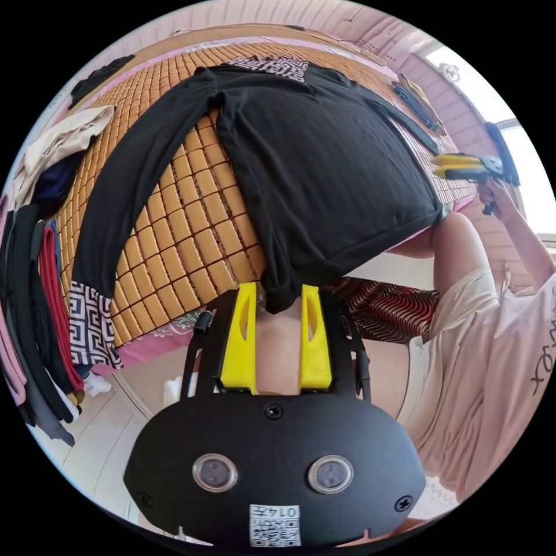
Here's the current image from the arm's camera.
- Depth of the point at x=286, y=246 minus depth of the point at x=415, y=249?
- I'd say -30.6cm.
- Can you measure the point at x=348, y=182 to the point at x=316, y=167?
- Best guess: 5.4cm.
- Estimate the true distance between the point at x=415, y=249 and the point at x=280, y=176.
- Looks like 59.7cm.
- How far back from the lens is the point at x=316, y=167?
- I'd estimate 19.2cm.
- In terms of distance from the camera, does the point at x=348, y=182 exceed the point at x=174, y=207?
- Yes
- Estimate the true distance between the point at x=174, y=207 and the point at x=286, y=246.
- roughly 14.8cm
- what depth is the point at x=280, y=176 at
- It's roughly 18.0cm from the lens.
